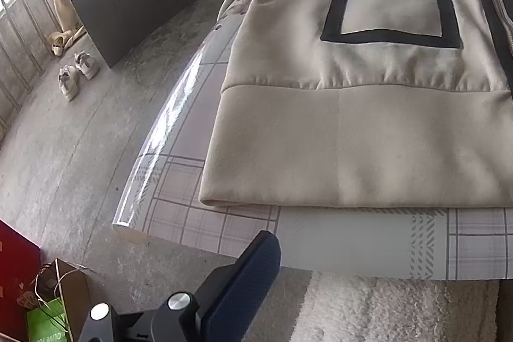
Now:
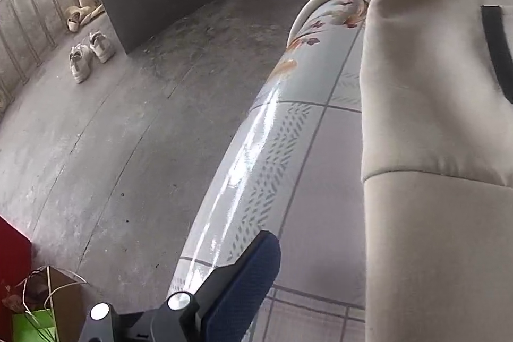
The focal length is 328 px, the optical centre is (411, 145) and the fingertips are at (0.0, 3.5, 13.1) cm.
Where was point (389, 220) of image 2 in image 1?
[223, 112]
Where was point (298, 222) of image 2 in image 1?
[189, 124]
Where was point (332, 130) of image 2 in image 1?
[217, 75]
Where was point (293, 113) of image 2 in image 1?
[198, 70]
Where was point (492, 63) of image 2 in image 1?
[326, 18]
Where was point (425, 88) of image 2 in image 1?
[272, 43]
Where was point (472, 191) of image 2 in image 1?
[273, 92]
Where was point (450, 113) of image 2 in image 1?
[284, 54]
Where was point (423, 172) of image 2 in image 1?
[246, 84]
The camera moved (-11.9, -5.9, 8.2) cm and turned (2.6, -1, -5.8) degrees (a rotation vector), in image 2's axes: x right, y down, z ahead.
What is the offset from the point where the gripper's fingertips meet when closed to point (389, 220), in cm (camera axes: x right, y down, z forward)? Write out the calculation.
Same point in image 1: (223, 112)
Lens distortion: too large to triangulate
Depth by eye ~ 13.0 cm
Right of the camera = (x - centre x) * depth / focal length = (389 - 411) * 13.0 / 328 = -0.9 cm
Down from the camera = (y - centre y) * depth / focal length = (220 - 145) * 13.0 / 328 = 3.0 cm
From the fingertips = (right, down, depth) - fingertips = (-0.9, 3.0, 13.0) - (0.0, 3.5, 13.1) = (-0.9, -0.5, -0.1) cm
Is that point where the fingertips would close? yes
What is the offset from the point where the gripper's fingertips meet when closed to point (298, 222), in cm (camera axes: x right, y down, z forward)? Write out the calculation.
Same point in image 1: (189, 124)
Lens distortion: too large to triangulate
Depth by eye ~ 13.9 cm
Right of the camera ~ -5.1 cm
Down from the camera ~ 3.5 cm
From the fingertips = (right, down, depth) - fingertips = (-5.1, 3.5, 13.9) - (0.0, 3.5, 13.1) = (-5.1, 0.0, 0.8) cm
Is that point where the fingertips would close? no
